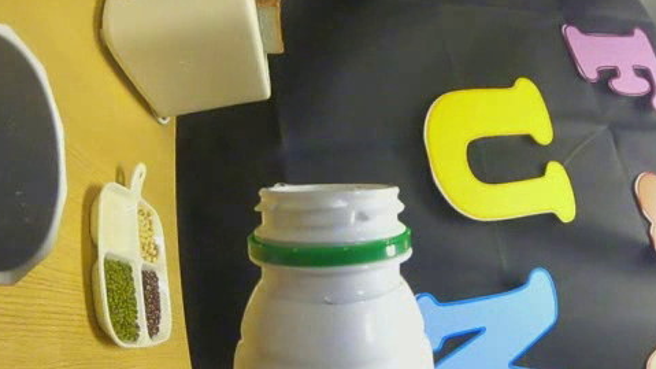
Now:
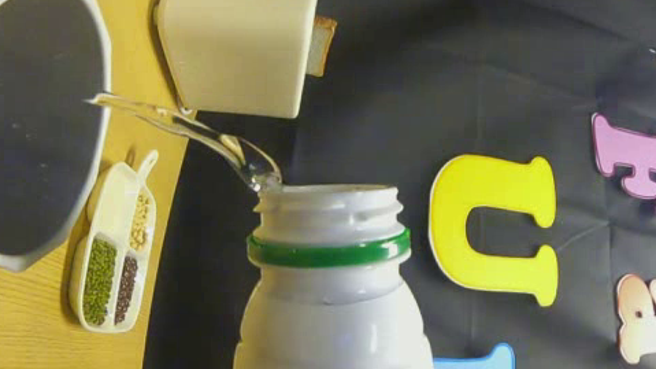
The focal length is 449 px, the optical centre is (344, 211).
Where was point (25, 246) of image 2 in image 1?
[14, 262]
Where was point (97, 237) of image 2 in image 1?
[108, 258]
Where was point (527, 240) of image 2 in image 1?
[532, 161]
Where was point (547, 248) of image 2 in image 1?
[554, 165]
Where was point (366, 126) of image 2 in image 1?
[344, 88]
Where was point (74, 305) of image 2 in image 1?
[104, 327]
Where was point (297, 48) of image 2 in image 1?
[248, 32]
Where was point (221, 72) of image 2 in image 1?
[182, 73]
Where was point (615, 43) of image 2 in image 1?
out of view
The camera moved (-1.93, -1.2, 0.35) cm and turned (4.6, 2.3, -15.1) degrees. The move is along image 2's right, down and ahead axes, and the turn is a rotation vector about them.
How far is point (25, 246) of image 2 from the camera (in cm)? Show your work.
In image 1: (14, 262)
Lens distortion: too large to triangulate
Estimated depth ≈ 10.5 cm
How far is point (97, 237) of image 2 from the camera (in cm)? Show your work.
In image 1: (108, 258)
Lens distortion: too large to triangulate
Estimated depth ≈ 39.2 cm
